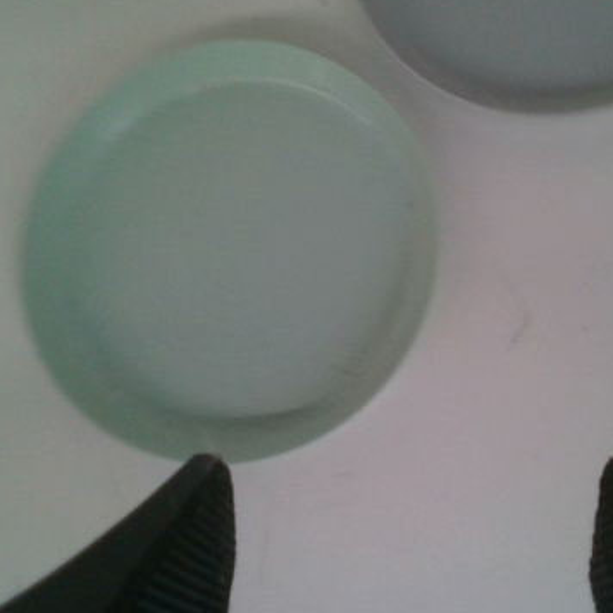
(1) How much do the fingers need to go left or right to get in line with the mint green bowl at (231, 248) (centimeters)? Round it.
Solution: Best guess: 7 cm to the left.
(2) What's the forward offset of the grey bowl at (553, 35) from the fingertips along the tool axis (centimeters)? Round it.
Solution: Close to 27 cm.
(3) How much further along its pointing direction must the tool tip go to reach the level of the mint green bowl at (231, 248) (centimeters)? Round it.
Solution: Estimated 24 cm.
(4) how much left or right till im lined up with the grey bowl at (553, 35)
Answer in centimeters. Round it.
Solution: Just about 7 cm to the right.
